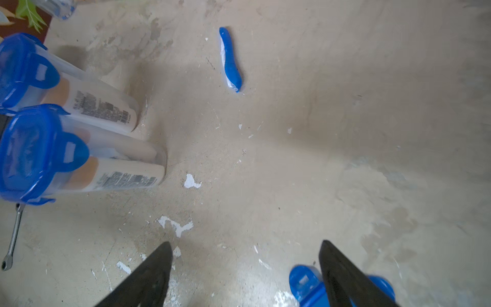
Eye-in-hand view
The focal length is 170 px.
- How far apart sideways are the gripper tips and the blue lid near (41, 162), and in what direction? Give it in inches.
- left: 6.8 in
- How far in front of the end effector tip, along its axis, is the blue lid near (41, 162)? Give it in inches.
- 2.5 in
